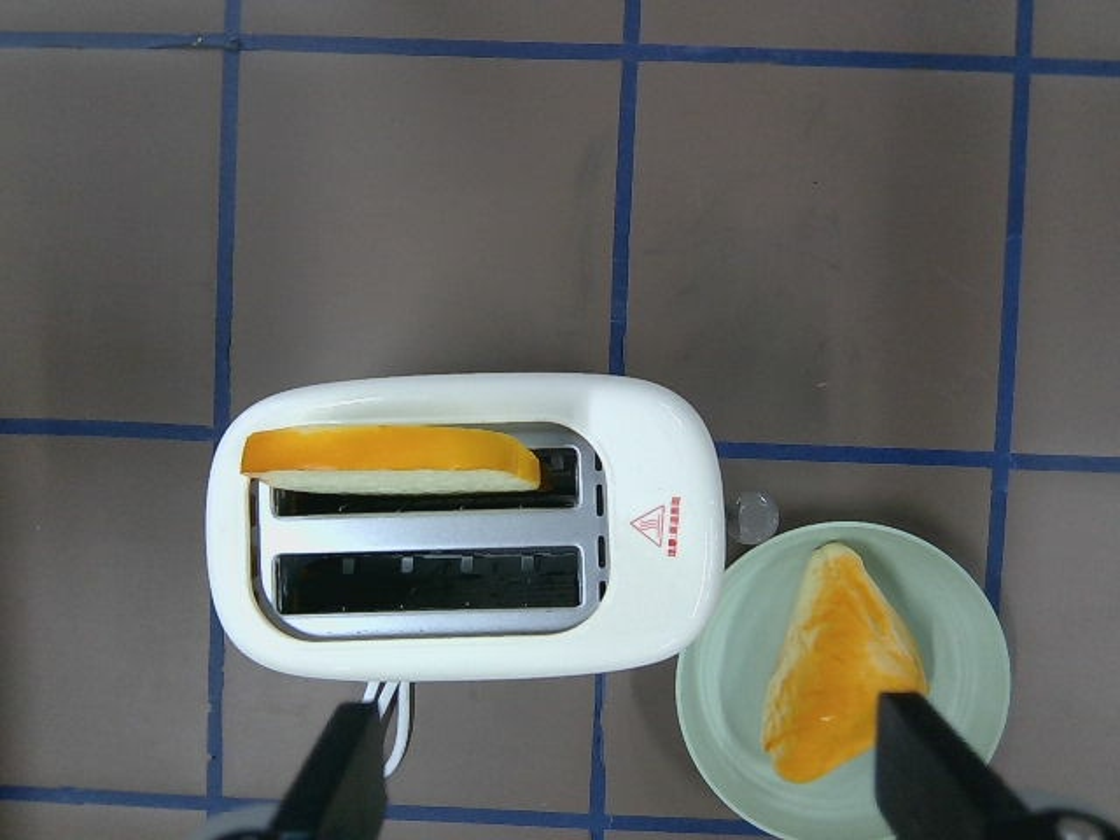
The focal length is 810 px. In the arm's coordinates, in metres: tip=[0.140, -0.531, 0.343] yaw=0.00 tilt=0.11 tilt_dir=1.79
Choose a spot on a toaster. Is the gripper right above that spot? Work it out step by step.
Toaster: pixel (588, 573)
Spot straight below the gripper: (604, 560)
Gap right in the picture ~ -0.006 m
Gap up in the picture ~ -0.005 m
Picture right, in the arm's axes = (cos(yaw), sin(yaw)) = (cos(0.00), sin(0.00)) = (1.000, 0.000)
Picture up, in the arm's axes = (-sin(yaw), cos(yaw)) = (0.000, 1.000)
Move = gap right * picture right + gap up * picture up = -0.006 * (1.000, 0.000) + (-0.005) * (0.000, 1.000) = (-0.006, -0.005) m
Goal = tip + move = (0.140, -0.531) + (-0.006, -0.005) = (0.134, -0.536) m
Length of the move = sqrt((-0.006)**2 + (-0.005)**2) = 0.008 m
Lined up (within 0.02 m)? 0.008 < 0.02, so yes
